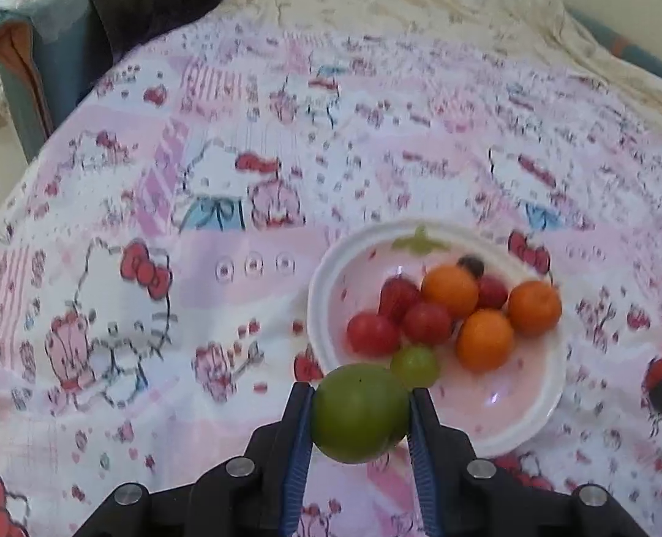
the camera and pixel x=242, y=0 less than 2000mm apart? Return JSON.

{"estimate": true}

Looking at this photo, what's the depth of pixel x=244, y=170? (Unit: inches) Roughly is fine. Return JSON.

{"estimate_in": 13}

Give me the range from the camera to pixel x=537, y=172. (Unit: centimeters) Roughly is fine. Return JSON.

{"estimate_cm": 40}

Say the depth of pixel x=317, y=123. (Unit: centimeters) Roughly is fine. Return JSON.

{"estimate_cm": 41}

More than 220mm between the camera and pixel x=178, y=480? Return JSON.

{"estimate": false}

